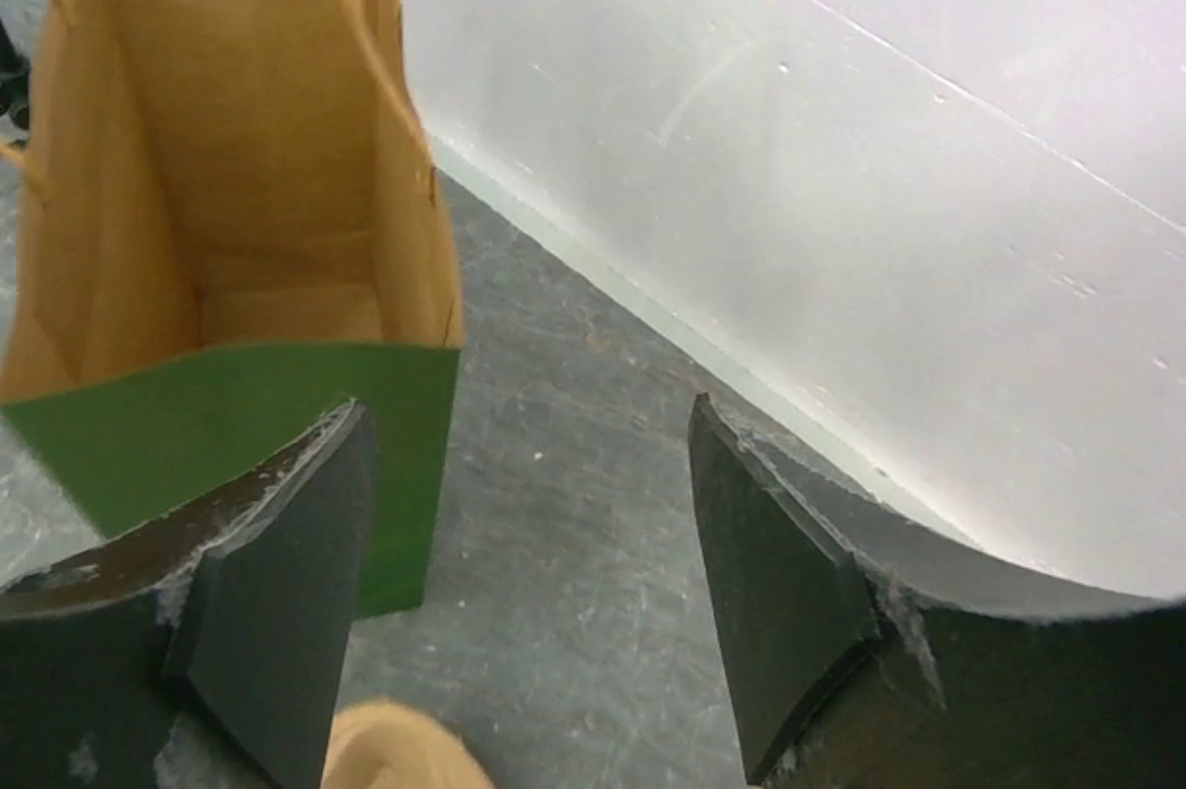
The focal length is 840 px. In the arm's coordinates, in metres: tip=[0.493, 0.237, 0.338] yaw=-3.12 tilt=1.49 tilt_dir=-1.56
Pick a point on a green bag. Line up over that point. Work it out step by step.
Green bag: pixel (207, 420)
Spot straight below the gripper: (416, 724)
Gap right in the picture ≈ -0.074 m
Gap up in the picture ≈ 0.034 m
Picture right, in the arm's axes = (cos(yaw), sin(yaw)) = (cos(-3.12), sin(-3.12)) = (-1.000, -0.022)
Picture up, in the arm's axes = (-sin(yaw), cos(yaw)) = (0.022, -1.000)
Move = gap right · picture right + gap up · picture up = -0.074 · (-1.000, -0.022) + 0.034 · (0.022, -1.000) = (0.075, -0.032) m
New position = tip + move = (0.493, 0.237) + (0.075, -0.032) = (0.568, 0.205) m
Length of the move = √(0.075² + (-0.032)²) = 0.082 m
Lined up before moving (within 0.02 m)? 0.082 ≥ 0.02, so no
